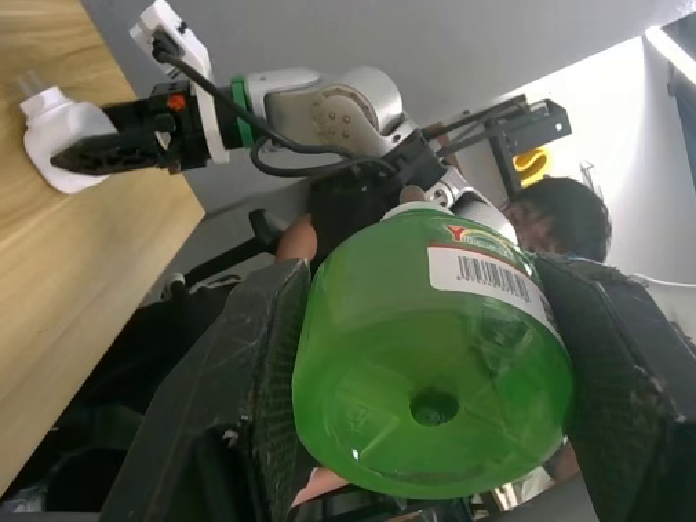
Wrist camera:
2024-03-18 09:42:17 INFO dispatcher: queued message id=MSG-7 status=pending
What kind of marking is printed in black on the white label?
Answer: A barcode
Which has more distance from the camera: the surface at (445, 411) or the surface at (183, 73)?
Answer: The surface at (183, 73)
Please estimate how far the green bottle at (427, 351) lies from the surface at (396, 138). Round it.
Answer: 0.32 metres
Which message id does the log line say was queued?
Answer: The queued message id is MSG-7.
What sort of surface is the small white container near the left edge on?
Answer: It is on a light wooden tabletop.
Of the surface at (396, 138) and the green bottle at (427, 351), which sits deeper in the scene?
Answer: The surface at (396, 138)
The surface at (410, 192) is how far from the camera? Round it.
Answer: 0.39 metres
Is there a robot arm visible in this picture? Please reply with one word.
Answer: Yes
